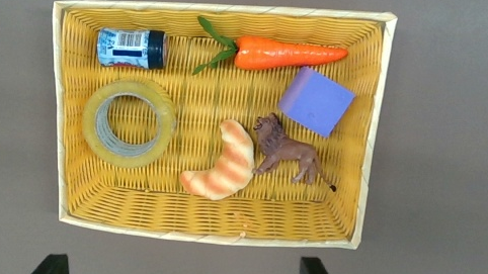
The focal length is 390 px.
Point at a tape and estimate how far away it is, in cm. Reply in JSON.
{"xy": [115, 152], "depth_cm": 50.0}
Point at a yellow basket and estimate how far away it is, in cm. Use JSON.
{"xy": [275, 212], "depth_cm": 53.1}
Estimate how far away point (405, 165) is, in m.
0.536
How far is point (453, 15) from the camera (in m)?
0.493
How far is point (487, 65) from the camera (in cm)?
50.5
